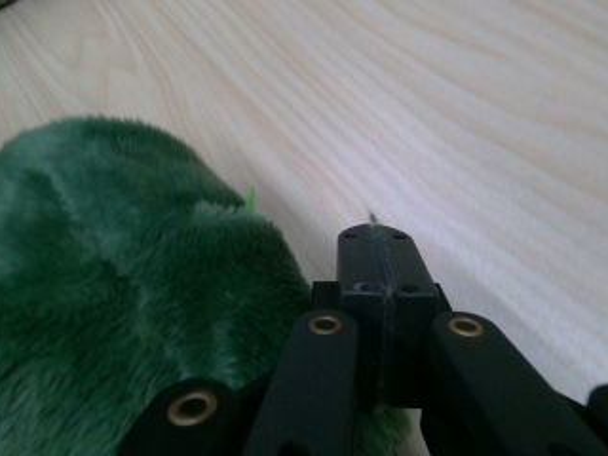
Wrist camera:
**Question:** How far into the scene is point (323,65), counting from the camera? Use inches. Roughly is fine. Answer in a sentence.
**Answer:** Measured from the camera, point (323,65) is 7 in away.

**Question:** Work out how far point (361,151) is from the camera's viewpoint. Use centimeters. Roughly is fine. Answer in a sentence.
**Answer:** Seen from the camera, point (361,151) lies at a depth of 15 cm.

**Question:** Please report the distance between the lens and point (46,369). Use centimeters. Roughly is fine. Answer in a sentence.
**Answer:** Point (46,369) is at a depth of 9 cm.

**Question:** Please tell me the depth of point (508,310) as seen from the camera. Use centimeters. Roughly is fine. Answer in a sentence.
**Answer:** The camera sees point (508,310) at a depth of 12 cm.

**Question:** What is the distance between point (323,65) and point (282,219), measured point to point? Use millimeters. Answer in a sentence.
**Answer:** Between point (323,65) and point (282,219), the distance is 75 mm.

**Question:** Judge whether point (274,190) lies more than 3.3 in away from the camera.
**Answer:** Yes.

